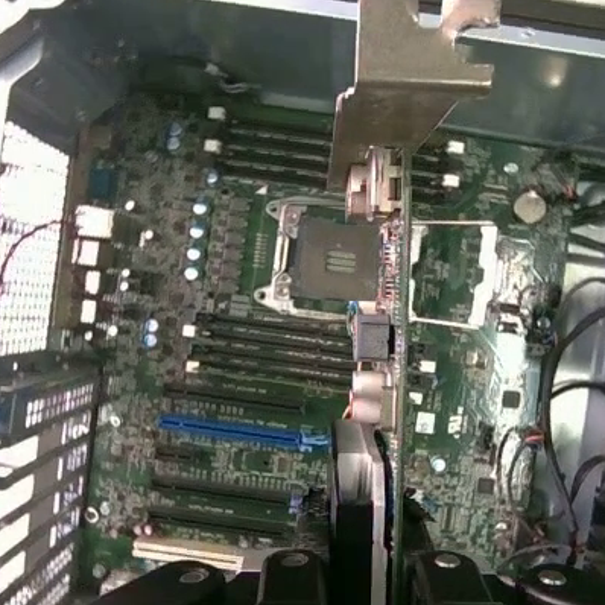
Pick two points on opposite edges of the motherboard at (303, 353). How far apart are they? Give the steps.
Physical span ≈ 29.4 cm
Edge pixels: (73, 330), (535, 378)
Span in pixels = √((535 − 73)² + (378 − 330)²) = 464 px
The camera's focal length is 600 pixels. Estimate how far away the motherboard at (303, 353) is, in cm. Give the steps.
Depth = focal length × physical span ÷ span in pixels = 600 × 29.4 ÷ 464 = 38.0 cm
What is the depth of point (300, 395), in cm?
38.3
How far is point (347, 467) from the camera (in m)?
0.132
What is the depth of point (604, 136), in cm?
34.4
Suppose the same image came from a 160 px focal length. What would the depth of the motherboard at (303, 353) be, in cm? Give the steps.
Depth = focal length × physical span ÷ span in pixels = 160 × 29.4 ÷ 464 = 10.1 cm
